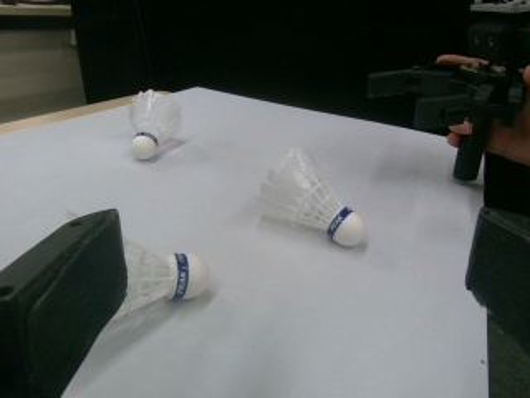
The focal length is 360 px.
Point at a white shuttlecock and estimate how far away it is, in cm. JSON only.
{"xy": [154, 110], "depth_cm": 39.6}
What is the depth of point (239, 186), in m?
0.34
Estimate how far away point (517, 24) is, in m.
0.30
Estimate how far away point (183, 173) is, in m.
0.36
